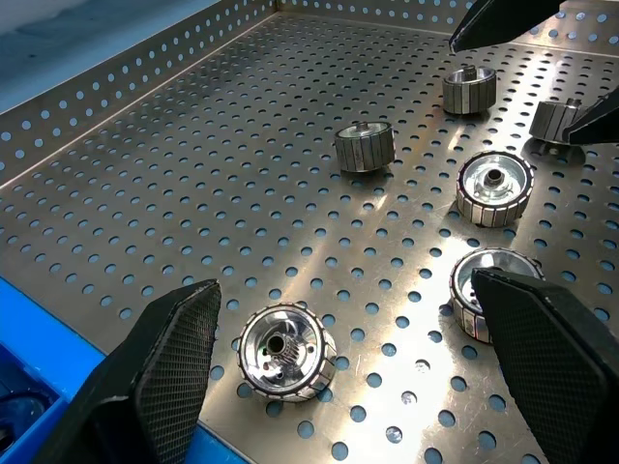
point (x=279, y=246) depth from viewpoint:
23.5 cm
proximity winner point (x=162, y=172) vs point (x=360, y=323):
point (x=360, y=323)
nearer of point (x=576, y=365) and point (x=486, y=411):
point (x=576, y=365)
